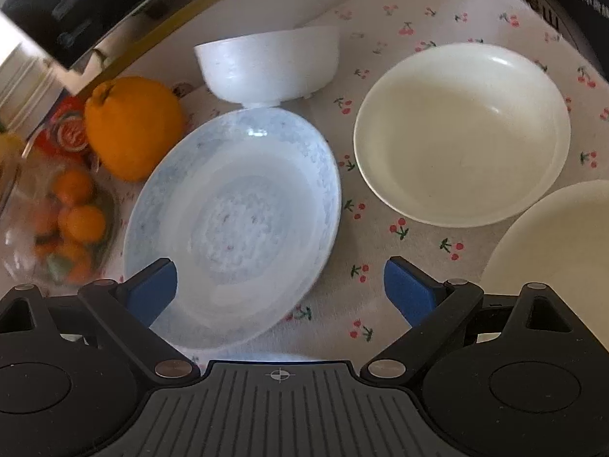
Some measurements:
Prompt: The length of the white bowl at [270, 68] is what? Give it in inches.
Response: Approximately 3.9 inches.

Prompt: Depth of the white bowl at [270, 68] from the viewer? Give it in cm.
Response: Approximately 22.9 centimeters.

